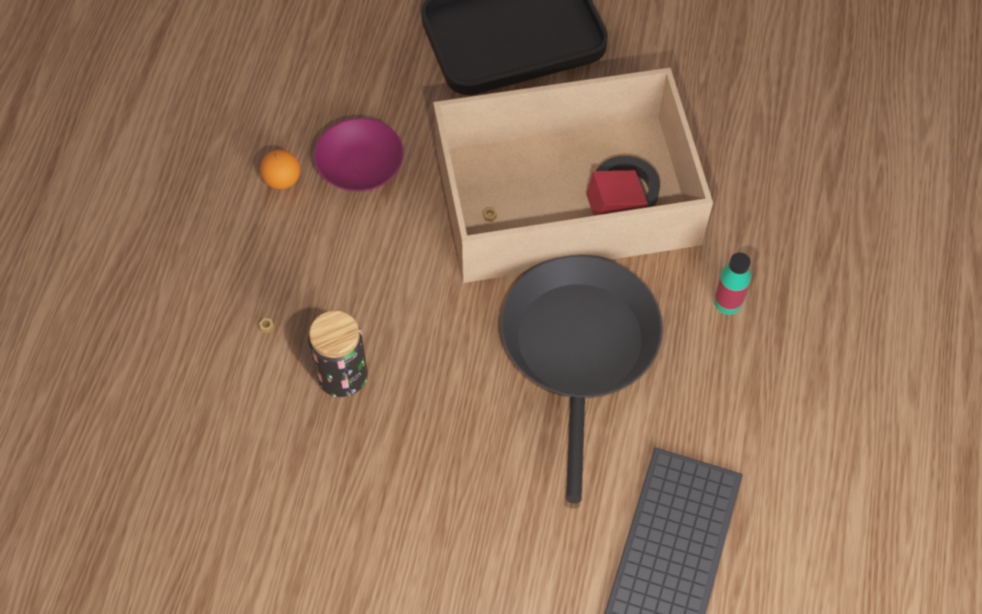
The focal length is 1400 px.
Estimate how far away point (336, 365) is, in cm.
196.6
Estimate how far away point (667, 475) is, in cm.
198.4
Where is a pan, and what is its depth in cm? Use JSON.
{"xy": [581, 336], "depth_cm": 210.8}
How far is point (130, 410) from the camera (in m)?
2.05
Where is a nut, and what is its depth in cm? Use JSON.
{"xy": [268, 328], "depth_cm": 210.5}
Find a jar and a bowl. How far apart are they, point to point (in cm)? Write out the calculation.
Jar: at (337, 353), depth ≈ 194.2 cm
Bowl: at (359, 154), depth ≈ 227.1 cm
Difference across the image ≈ 31.2 cm
Depth difference = 227.1 − 194.2 = 32.9 cm
Total distance = √(difference across the image² + depth difference²) = √(31.2² + 32.9²) = 45.3 cm
